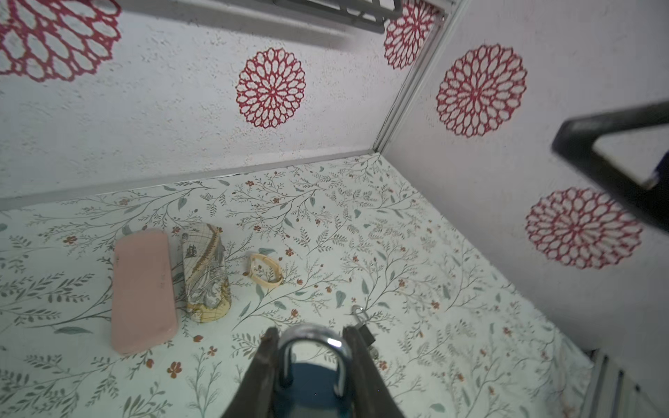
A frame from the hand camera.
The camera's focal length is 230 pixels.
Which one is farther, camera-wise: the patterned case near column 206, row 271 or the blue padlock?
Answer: the patterned case
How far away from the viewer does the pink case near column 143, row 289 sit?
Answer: 32.1 centimetres
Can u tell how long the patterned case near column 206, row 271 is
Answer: 15.6 centimetres
